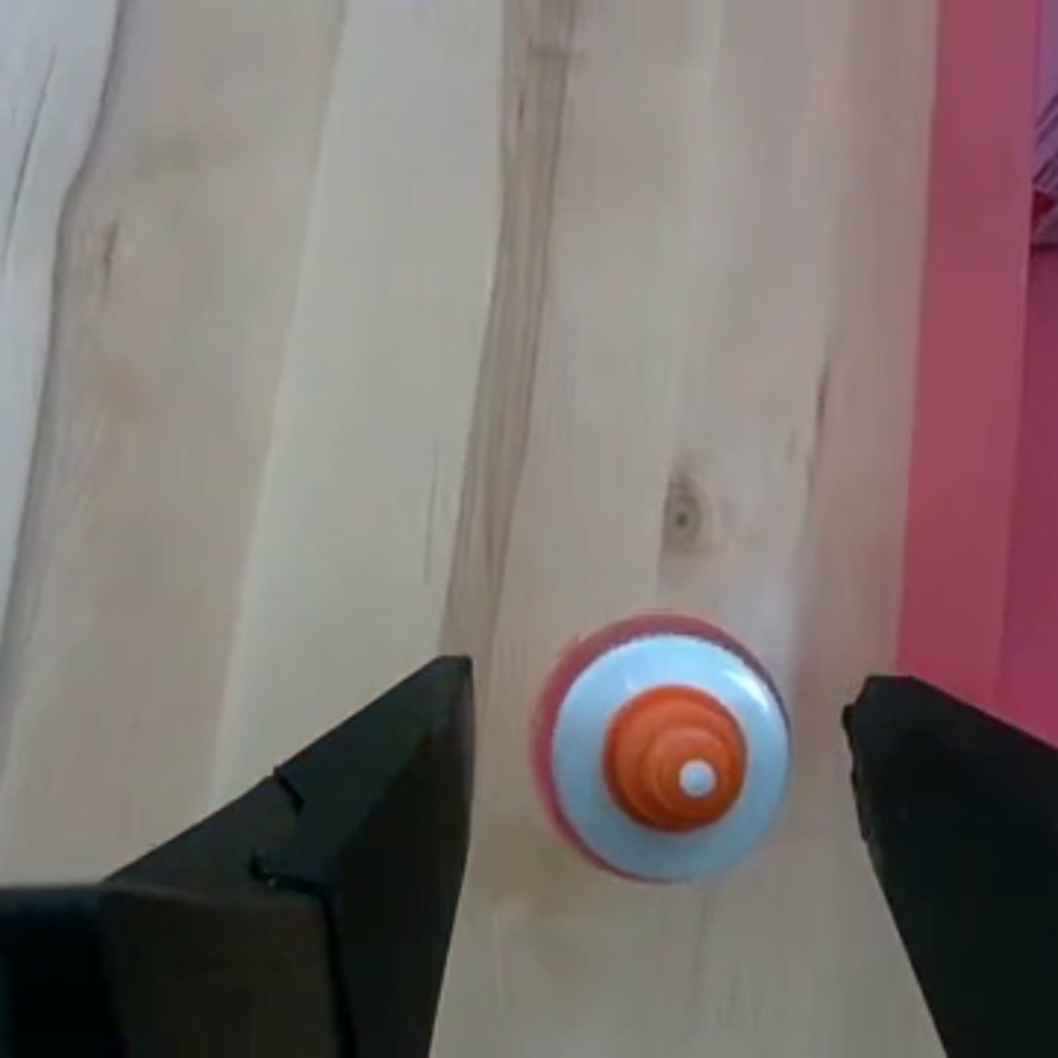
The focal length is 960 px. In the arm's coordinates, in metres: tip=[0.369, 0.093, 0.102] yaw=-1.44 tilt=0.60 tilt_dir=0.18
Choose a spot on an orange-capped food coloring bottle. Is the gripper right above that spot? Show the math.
Orange-capped food coloring bottle: pixel (665, 747)
Where the gripper would land: (673, 704)
Offset right in the image ≈ -0.001 m
Offset up in the image ≈ -0.005 m
Image right, in the arm's axes = (cos(yaw), sin(yaw)) = (cos(-1.44), sin(-1.44)) = (0.130, -0.991)
Image up, in the arm's axes = (-sin(yaw), cos(yaw)) = (0.991, 0.130)
Move = offset right × image right + offset up × image up = -0.001 × (0.130, -0.991) + (-0.005) × (0.991, 0.130) = (-0.005, 0.000) m
Goal = tip + move = (0.369, 0.093) + (-0.005, 0.000) = (0.364, 0.093) m
Length of the move = √((-0.005)² + 0.000²) = 0.005 m
Lined up (within 0.02 m)? 0.005 < 0.02, so yes
